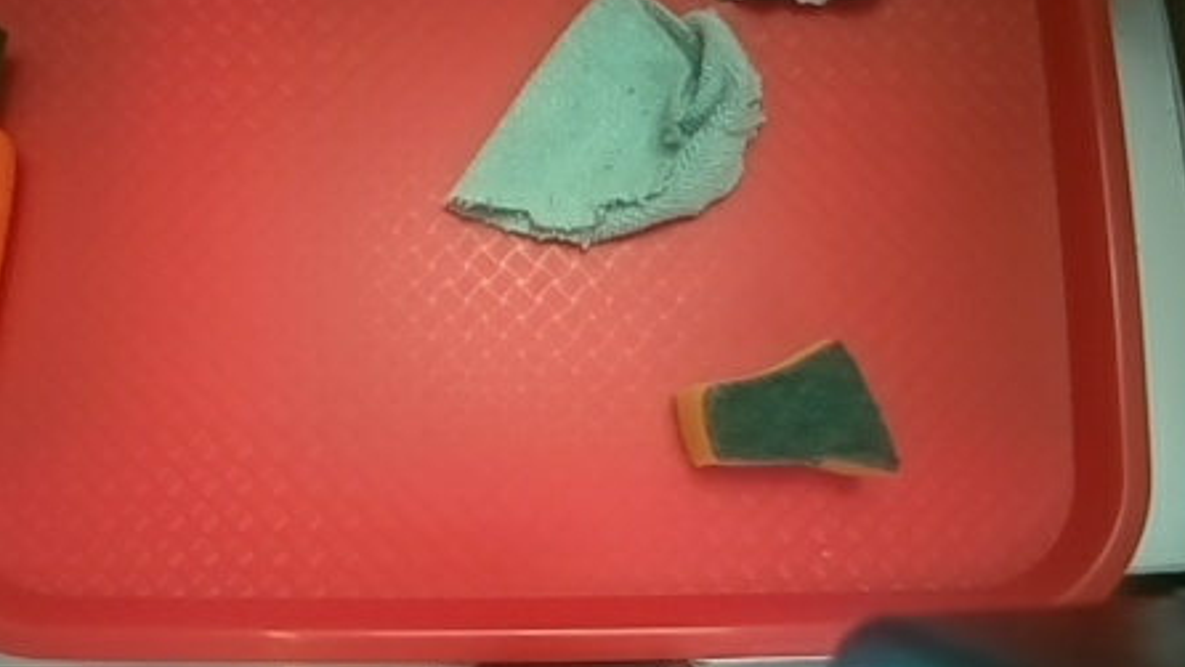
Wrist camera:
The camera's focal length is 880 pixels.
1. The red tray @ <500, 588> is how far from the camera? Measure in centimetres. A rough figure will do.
about 28cm
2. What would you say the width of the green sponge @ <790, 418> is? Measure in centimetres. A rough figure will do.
about 3cm
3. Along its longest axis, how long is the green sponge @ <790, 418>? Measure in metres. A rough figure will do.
about 0.06m
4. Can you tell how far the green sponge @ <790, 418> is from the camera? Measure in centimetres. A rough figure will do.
about 26cm
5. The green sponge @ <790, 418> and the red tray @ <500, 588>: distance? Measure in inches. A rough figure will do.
about 4in
